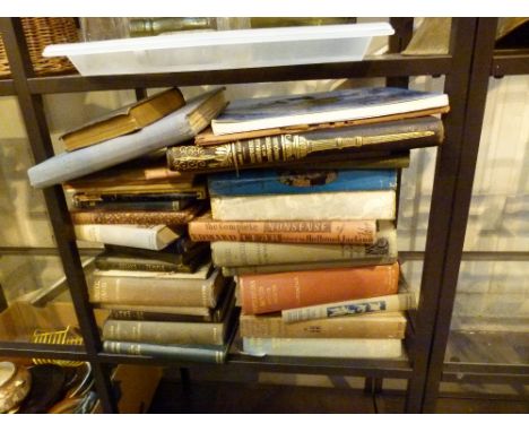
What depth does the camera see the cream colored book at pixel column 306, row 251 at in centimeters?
61.5

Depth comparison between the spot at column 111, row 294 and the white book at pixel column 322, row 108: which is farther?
spot at column 111, row 294

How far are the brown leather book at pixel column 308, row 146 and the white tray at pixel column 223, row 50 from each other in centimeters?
12.8

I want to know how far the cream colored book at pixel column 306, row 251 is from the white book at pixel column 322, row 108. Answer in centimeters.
16.5

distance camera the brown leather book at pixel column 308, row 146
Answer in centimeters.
53.3

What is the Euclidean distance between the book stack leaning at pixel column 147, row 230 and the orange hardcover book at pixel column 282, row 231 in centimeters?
15.7

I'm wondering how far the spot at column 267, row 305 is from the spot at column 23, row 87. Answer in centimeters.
37.1

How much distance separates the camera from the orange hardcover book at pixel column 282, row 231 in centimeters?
60.1

